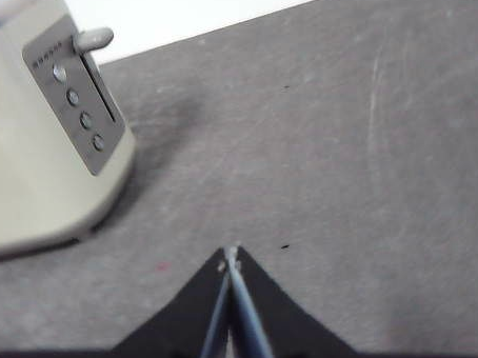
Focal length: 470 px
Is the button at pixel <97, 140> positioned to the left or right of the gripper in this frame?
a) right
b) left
b)

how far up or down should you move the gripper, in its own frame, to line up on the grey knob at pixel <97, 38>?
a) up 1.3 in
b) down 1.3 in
a)

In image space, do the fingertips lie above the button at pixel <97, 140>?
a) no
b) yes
a)

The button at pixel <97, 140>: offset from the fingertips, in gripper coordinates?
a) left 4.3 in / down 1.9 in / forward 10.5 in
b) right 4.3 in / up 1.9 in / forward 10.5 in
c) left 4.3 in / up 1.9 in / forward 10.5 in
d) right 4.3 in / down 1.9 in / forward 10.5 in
a)

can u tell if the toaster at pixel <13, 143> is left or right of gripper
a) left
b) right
a)

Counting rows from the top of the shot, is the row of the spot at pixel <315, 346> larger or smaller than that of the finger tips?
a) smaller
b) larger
b)

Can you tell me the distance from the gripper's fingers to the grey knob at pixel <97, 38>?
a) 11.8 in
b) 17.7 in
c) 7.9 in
a)

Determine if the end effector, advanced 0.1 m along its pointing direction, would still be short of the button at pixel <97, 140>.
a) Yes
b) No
a)

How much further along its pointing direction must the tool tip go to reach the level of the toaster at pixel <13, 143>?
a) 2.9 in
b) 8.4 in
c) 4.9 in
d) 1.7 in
b)

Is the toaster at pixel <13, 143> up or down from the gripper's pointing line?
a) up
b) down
b)

